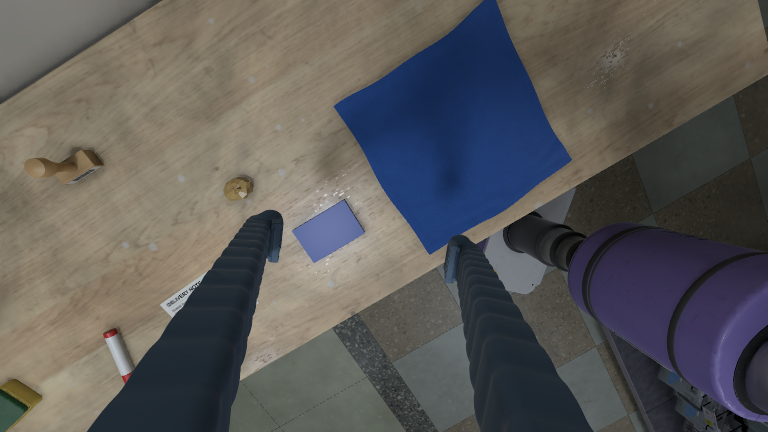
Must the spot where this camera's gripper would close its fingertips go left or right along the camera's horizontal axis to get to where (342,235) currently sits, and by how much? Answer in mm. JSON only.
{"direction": "left", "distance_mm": 57}

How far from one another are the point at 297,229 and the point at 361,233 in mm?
115

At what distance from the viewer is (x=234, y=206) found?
501mm

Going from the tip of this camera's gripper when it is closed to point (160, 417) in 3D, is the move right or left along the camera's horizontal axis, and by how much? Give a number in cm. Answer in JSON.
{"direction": "left", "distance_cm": 2.6}

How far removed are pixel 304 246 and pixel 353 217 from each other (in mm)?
104

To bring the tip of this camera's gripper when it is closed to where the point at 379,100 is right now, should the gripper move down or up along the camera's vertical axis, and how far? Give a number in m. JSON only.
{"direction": "up", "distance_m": 0.230}

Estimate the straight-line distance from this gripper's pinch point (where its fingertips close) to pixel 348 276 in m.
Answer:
0.262

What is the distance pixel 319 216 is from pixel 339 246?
66 millimetres

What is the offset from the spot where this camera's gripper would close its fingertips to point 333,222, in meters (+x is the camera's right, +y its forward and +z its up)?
(-0.072, 0.203, 0.019)

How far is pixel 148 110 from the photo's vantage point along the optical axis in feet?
1.512

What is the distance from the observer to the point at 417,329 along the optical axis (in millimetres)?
1562

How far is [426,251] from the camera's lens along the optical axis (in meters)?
0.545

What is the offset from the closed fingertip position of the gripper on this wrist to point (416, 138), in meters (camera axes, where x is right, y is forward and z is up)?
(0.078, 0.198, 0.169)

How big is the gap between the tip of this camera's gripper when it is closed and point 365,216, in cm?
22.4

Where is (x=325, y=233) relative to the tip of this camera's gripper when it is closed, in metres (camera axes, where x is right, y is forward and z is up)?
(-0.087, 0.206, -0.001)

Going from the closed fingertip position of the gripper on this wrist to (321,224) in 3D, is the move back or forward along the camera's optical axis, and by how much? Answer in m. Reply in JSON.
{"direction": "forward", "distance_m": 0.202}

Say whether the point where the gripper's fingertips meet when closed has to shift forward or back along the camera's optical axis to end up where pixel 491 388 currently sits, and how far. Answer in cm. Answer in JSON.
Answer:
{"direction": "back", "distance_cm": 21.1}

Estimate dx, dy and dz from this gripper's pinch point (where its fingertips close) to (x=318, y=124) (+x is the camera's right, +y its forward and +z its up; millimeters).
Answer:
(-95, 184, 190)

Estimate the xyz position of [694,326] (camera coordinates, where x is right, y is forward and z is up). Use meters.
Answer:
(0.541, 0.485, -0.193)

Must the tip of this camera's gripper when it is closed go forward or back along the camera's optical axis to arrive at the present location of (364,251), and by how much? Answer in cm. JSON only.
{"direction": "forward", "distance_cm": 23.4}
